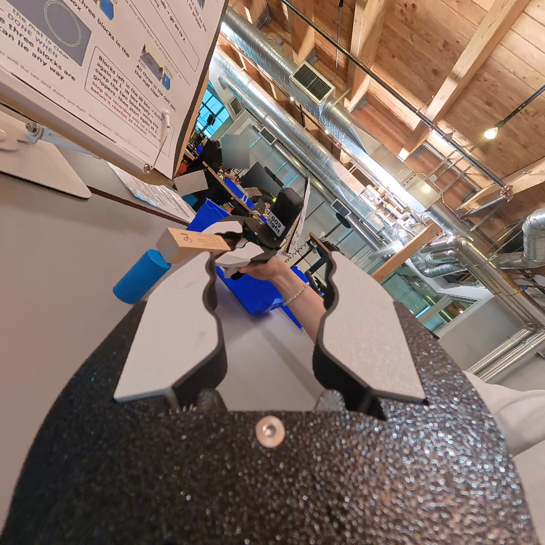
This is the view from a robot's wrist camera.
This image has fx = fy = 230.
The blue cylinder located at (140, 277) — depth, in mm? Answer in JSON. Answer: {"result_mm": 249}
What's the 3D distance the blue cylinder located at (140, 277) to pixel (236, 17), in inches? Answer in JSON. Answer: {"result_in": 218.6}
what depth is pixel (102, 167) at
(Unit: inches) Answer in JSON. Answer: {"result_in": 19.1}
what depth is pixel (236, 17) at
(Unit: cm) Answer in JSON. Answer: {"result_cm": 383.8}
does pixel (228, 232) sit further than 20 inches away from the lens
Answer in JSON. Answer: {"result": false}
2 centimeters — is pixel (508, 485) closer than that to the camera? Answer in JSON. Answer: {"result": false}
